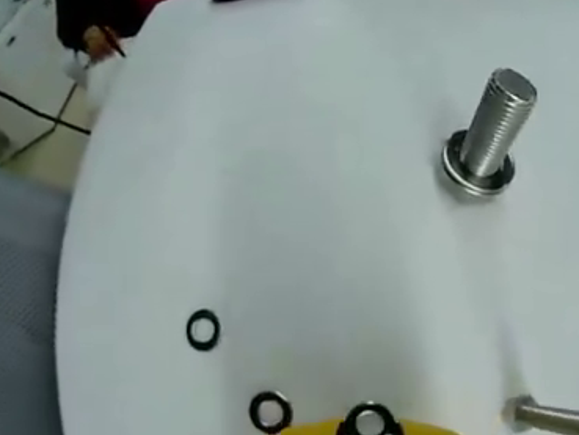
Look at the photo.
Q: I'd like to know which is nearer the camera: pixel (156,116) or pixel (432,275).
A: pixel (432,275)
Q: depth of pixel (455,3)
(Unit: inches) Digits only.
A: 9.0
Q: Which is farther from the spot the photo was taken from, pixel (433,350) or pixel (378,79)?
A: pixel (378,79)
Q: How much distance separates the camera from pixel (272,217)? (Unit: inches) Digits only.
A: 6.3
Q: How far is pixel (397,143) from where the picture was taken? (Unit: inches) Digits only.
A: 6.5
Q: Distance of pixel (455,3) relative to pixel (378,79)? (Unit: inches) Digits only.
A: 5.7
